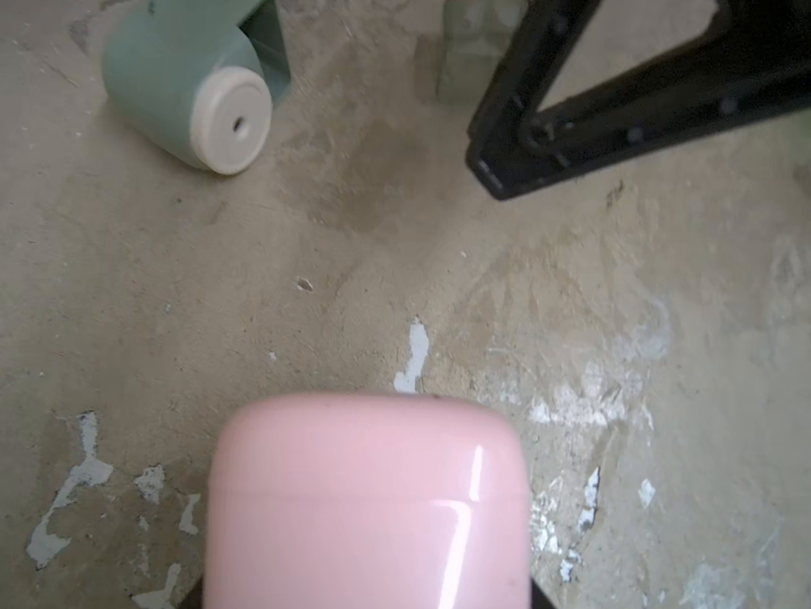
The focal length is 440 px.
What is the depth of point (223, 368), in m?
0.213
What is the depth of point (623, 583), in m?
0.183
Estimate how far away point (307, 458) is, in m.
0.065
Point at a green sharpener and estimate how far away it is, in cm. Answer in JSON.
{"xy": [188, 79], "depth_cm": 19.6}
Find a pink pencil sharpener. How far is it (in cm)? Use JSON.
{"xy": [365, 546], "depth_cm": 6.3}
